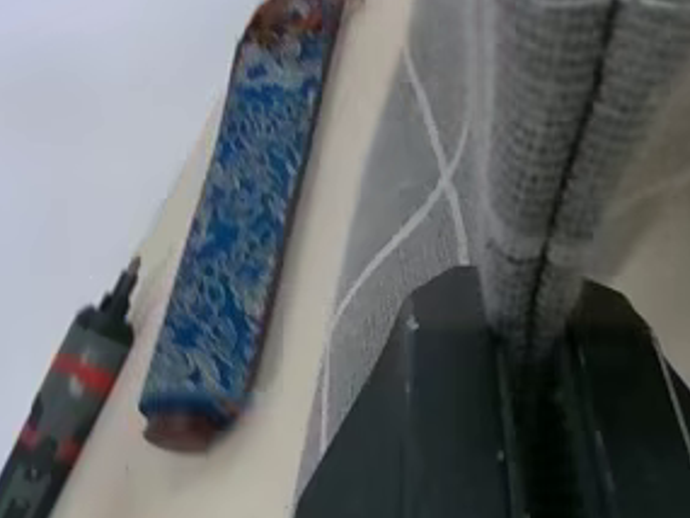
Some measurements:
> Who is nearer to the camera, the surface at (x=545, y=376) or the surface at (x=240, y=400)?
Of the surface at (x=545, y=376) and the surface at (x=240, y=400), nearest the camera position is the surface at (x=545, y=376).
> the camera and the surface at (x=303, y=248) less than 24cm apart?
nope
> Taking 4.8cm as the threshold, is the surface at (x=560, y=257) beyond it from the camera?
yep
